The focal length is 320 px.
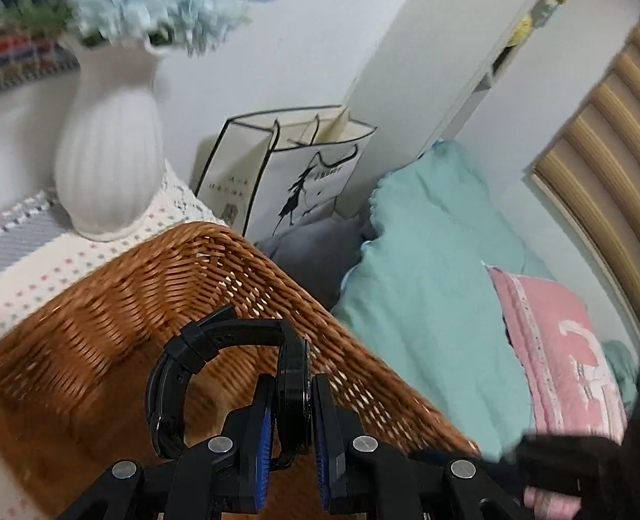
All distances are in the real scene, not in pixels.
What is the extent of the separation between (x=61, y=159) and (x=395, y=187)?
1.757ft

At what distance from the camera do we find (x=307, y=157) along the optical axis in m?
0.435

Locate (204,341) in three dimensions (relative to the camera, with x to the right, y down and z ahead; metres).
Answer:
(-0.046, 0.031, 0.116)

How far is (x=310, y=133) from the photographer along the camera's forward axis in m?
0.549

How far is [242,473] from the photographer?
0.060 m

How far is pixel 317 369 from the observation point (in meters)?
0.200

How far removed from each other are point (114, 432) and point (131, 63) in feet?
0.707

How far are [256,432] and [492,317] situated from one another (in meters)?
0.551

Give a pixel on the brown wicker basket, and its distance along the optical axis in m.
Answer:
(108, 318), 0.148 m

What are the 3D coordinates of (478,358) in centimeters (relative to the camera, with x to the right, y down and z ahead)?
(23.2, 13.4, 40.1)

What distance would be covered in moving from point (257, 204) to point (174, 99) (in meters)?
0.178

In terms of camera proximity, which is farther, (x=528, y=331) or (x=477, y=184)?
(x=477, y=184)

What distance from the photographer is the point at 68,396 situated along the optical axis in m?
0.128

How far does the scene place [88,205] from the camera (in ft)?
0.597

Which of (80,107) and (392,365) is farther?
(392,365)

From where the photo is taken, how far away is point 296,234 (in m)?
0.451

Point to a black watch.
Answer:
(221, 359)

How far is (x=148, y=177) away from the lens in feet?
0.670

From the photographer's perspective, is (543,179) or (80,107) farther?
(543,179)
